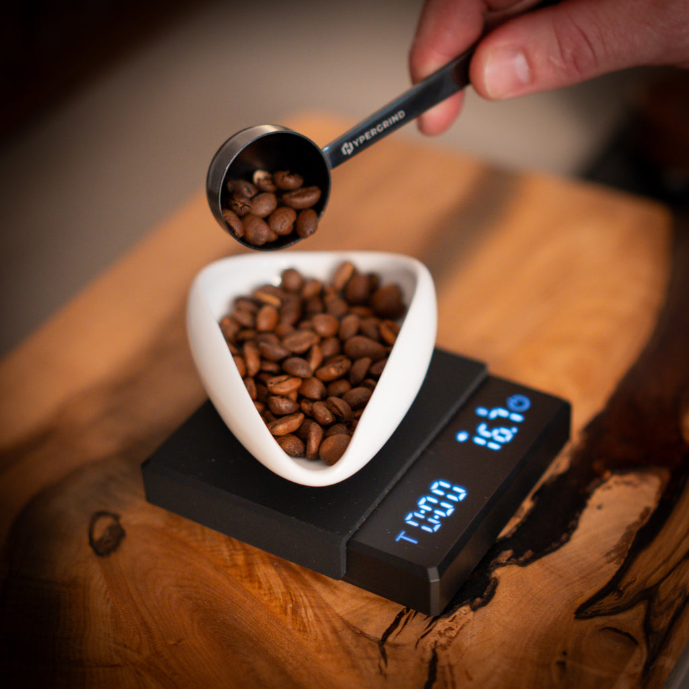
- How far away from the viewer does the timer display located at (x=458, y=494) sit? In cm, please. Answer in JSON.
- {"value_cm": 39}
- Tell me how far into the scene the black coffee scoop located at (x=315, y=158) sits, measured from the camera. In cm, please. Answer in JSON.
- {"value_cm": 40}
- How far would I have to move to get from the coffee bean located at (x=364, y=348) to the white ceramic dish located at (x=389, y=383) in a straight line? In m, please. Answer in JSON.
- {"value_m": 0.03}
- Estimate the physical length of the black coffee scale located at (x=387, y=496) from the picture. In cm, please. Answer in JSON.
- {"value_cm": 12}
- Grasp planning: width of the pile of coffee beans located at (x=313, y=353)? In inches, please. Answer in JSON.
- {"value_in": 2}
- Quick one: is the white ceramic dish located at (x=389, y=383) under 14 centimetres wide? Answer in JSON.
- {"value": true}
